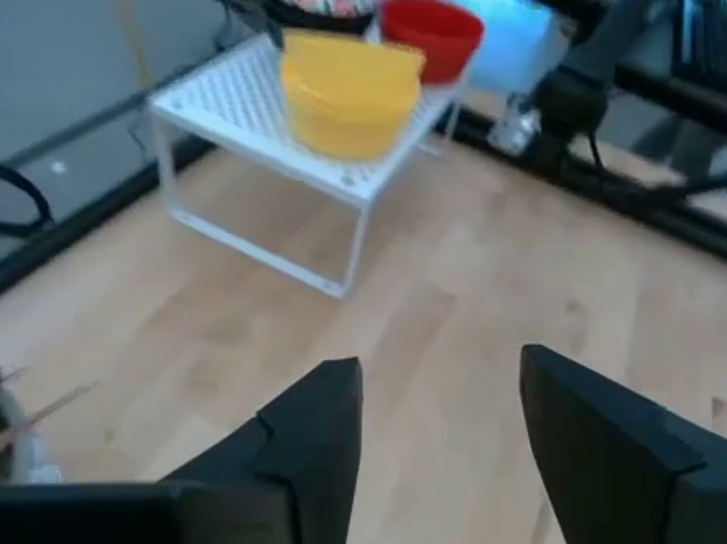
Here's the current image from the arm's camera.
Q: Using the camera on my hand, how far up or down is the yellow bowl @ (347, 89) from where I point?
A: 0.048 meters up
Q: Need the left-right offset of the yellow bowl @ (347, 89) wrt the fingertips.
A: 0.042 meters to the left
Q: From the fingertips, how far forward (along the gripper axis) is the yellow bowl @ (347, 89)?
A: 0.338 meters
